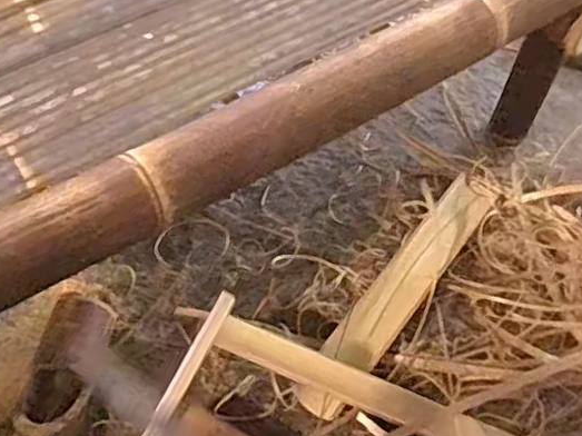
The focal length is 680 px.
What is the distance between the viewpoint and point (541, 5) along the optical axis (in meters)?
0.839

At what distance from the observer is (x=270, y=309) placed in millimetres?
943

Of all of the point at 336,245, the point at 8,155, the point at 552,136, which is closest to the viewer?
the point at 8,155

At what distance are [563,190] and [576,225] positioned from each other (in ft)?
0.216

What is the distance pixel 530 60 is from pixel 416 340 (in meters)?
0.471

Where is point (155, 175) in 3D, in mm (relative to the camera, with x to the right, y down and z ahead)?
(-123, -39, 619)

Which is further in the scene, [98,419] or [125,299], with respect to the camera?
[125,299]

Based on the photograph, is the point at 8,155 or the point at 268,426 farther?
the point at 268,426

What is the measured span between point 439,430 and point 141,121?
48.1cm

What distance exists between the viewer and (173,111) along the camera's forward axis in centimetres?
67.9

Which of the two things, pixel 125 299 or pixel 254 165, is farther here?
pixel 125 299

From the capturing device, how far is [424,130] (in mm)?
1156

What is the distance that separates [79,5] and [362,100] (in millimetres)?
331

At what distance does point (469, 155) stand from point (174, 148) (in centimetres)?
62.0

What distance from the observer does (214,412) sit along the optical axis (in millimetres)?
823

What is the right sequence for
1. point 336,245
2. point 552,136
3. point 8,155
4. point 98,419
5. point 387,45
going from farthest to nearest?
point 552,136 > point 336,245 > point 98,419 > point 387,45 > point 8,155

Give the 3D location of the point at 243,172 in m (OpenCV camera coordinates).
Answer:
(-0.047, -0.045, 0.677)

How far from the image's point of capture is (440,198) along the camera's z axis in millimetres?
1026

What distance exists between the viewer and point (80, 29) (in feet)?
2.422

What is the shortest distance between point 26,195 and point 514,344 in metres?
0.630

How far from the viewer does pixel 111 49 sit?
72.4 centimetres

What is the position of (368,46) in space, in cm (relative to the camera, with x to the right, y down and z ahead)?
(8.2, -18.0, 71.5)

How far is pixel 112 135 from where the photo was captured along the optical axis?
0.656 meters
